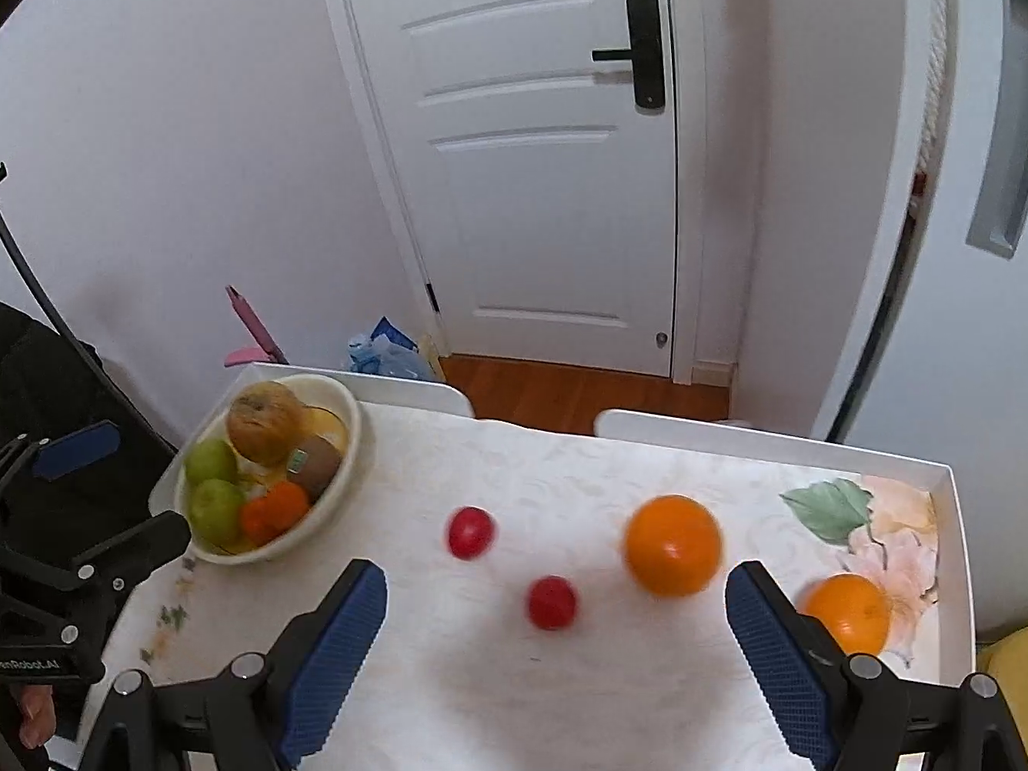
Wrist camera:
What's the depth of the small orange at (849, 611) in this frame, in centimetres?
20 centimetres
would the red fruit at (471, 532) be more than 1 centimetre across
yes
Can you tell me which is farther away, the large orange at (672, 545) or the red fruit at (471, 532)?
the red fruit
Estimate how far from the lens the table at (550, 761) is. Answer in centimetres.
21 centimetres
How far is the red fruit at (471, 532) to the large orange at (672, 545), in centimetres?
13 centimetres
